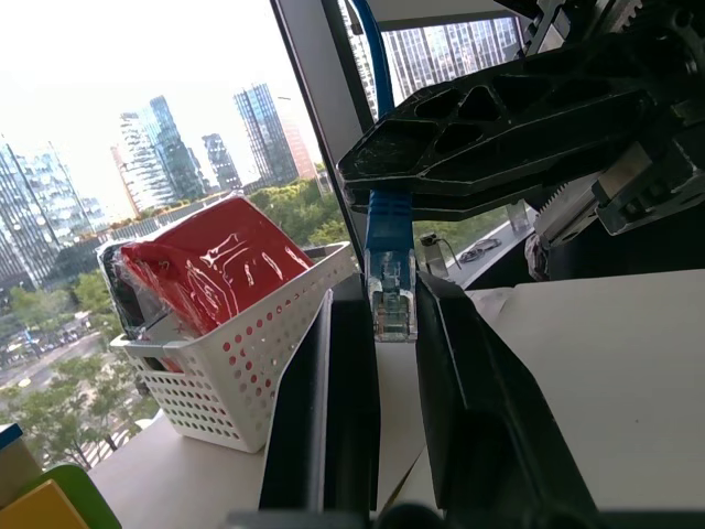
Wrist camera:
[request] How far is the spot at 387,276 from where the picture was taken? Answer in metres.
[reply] 0.090 metres
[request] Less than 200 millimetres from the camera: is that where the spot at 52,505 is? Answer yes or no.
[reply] no
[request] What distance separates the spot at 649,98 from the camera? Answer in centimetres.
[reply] 9.1 centimetres
